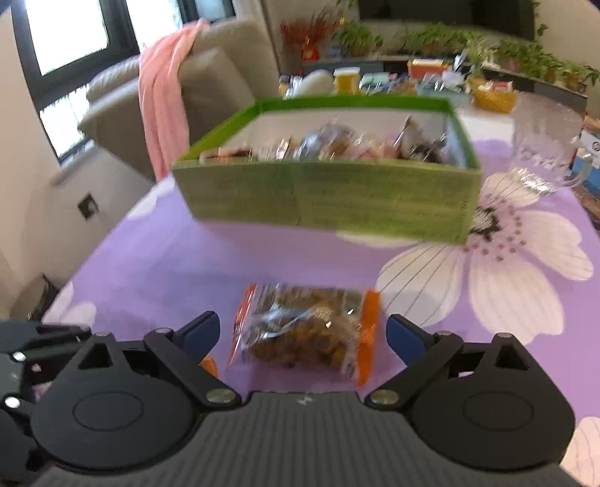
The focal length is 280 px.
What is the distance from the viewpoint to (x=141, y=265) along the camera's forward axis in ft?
0.829

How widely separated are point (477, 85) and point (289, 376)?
1.027 m

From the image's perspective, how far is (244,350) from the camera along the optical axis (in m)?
0.133

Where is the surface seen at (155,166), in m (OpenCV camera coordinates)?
(-0.326, -0.184, 0.540)

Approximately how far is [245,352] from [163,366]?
2.79 inches

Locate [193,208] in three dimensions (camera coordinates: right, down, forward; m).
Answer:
(-0.116, -0.043, 0.279)

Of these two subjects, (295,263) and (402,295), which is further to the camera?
(295,263)

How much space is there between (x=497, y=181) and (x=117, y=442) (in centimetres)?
35.6

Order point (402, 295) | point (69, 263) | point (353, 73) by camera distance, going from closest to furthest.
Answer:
point (402, 295), point (353, 73), point (69, 263)

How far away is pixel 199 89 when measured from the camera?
0.458 meters

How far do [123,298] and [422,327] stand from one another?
25.2 cm

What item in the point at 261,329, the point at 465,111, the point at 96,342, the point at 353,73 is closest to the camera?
the point at 96,342

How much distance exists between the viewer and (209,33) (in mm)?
456

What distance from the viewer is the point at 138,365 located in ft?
0.247

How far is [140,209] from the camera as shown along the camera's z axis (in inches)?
13.38

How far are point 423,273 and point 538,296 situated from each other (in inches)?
3.86

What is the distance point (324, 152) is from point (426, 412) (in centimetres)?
20.6

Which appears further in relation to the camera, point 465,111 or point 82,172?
point 82,172

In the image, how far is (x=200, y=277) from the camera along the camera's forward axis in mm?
226

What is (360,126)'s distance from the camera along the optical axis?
0.355 metres

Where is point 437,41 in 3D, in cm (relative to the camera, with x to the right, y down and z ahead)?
(106.7, -165.8, 155.6)

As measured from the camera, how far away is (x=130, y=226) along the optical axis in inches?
12.35

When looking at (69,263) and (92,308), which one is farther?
(69,263)
